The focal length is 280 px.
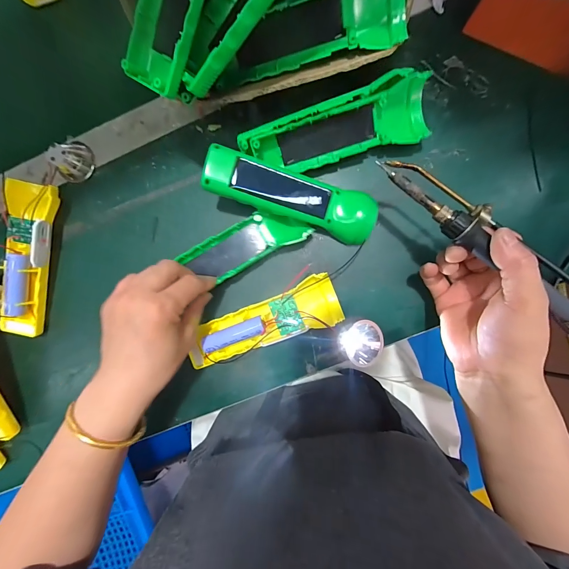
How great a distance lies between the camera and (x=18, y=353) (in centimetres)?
31.6

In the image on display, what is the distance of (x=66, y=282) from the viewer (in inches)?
12.71

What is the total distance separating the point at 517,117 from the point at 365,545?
0.390m

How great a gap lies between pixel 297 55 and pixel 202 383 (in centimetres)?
33.0

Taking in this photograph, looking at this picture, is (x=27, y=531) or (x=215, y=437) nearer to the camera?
(x=27, y=531)

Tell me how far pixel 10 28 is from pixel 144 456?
0.776 meters

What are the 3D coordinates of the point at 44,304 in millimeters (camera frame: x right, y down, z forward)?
(-268, 23, 313)

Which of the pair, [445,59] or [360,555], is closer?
[360,555]

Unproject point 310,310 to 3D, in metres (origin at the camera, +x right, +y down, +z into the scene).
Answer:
(0.027, 0.027, 0.290)

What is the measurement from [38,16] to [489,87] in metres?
0.724

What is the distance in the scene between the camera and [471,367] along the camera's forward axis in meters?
0.218

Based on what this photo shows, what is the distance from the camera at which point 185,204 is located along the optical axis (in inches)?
12.02

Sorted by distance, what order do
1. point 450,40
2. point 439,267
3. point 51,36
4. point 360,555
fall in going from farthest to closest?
point 51,36 → point 450,40 → point 439,267 → point 360,555

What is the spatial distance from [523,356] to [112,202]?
0.398 metres

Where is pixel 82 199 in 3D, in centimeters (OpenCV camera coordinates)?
(-22.6, -9.5, 31.3)

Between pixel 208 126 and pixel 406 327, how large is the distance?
11.83 inches

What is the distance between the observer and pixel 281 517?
7.61 inches

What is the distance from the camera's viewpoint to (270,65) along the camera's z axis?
9.71 inches

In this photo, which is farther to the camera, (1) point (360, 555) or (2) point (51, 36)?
(2) point (51, 36)

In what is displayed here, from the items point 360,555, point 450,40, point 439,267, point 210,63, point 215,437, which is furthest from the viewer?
point 215,437

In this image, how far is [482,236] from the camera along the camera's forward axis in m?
0.203

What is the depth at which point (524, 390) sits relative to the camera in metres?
0.197

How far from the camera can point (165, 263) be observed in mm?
241
